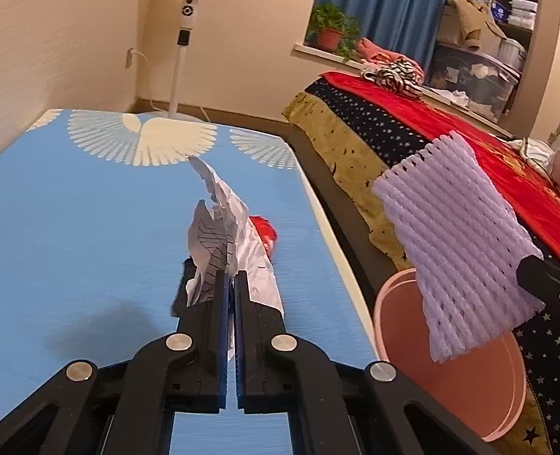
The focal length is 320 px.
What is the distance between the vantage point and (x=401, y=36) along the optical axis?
204.8 centimetres

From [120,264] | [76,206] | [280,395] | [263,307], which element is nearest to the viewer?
[280,395]

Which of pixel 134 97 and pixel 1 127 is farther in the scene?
pixel 134 97

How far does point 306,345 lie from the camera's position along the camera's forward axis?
0.267 feet

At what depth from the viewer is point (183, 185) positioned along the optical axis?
404 mm

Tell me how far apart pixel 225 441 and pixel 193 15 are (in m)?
1.360

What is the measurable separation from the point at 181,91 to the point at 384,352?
4.925 feet

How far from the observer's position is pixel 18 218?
253 mm

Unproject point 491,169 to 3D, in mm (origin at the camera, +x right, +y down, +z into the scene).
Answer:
(399, -95, 491)

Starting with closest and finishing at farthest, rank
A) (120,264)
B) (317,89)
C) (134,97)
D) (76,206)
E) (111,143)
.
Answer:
1. (120,264)
2. (76,206)
3. (111,143)
4. (317,89)
5. (134,97)

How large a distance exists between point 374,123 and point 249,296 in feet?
2.374

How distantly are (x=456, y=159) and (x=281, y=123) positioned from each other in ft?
5.093

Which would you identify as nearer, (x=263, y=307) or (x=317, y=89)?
(x=263, y=307)

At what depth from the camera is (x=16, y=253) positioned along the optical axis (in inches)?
8.71

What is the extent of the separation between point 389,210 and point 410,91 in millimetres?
922

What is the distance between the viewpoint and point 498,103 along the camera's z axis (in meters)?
1.942

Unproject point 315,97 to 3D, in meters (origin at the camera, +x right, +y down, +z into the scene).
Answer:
(0.139, -0.466, 1.088)

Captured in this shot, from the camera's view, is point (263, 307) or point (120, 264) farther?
point (120, 264)

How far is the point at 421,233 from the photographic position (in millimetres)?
201

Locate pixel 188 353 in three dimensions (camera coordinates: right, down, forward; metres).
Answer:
(-0.022, 0.032, 0.074)

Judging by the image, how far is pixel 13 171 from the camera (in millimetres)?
301

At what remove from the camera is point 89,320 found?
20.9 cm

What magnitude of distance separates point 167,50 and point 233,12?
369 millimetres
